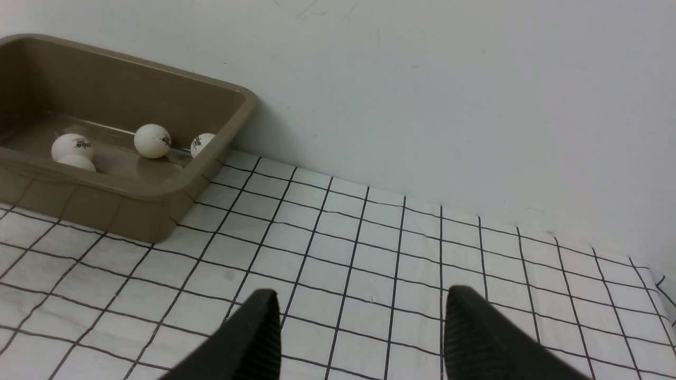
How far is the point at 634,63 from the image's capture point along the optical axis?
1.535 ft

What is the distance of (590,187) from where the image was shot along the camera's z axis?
55.5 centimetres

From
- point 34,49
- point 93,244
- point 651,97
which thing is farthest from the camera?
point 34,49

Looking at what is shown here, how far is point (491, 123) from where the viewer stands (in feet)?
1.74

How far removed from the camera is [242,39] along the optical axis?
527 mm

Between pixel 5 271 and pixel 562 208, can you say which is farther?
pixel 562 208

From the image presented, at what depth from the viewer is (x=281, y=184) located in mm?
578

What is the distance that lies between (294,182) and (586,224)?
358 millimetres

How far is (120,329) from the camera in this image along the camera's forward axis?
0.39m

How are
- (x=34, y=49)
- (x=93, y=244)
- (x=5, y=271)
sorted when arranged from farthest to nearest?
(x=34, y=49)
(x=93, y=244)
(x=5, y=271)

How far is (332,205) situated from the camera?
1.858 feet

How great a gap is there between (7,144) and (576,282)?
0.65m

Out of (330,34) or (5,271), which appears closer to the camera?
(5,271)

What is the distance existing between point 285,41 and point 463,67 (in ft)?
0.63

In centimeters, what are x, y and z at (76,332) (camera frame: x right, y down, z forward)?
(-21.2, 10.5, 37.5)

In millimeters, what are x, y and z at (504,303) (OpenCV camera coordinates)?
(160, 108, 493)

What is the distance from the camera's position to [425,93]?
20.65 inches

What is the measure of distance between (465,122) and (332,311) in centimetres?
25.6

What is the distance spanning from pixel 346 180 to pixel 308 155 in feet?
0.19

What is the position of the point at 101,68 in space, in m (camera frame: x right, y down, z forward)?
(-0.283, -0.149, 0.552)

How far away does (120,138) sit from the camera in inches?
23.01

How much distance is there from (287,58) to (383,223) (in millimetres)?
215
